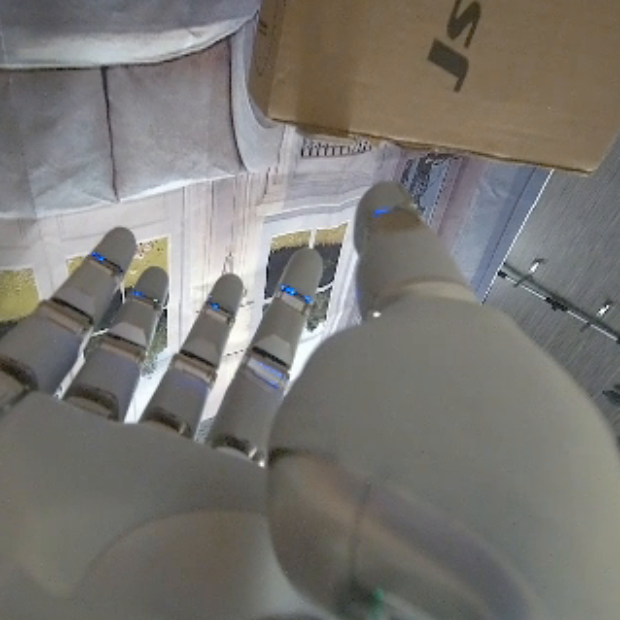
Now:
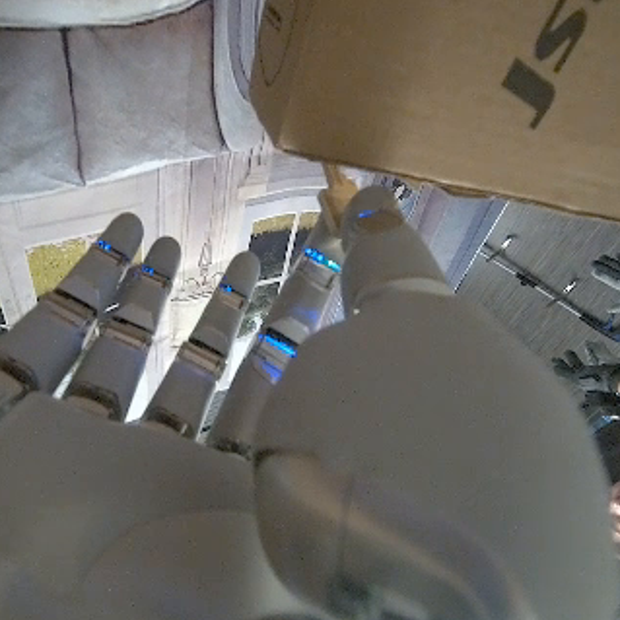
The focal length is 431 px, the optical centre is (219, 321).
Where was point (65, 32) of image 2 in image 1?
[104, 70]
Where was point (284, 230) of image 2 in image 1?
[301, 246]
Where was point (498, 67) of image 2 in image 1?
[423, 46]
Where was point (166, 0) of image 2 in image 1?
[189, 41]
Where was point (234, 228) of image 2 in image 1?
[253, 243]
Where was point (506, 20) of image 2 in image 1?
[422, 11]
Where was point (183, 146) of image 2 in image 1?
[206, 167]
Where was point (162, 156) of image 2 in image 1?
[186, 176]
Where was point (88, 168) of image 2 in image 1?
[122, 186]
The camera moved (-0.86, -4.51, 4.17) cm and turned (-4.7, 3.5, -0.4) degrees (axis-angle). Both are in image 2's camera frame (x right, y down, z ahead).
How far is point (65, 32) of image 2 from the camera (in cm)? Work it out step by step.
In image 1: (104, 70)
Lens distortion: small, but non-square pixels can throw off triangulation
Depth ≈ 39.9 cm
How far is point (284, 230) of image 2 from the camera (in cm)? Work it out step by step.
In image 1: (301, 246)
Lens distortion: small, but non-square pixels can throw off triangulation
Depth ≈ 71.9 cm
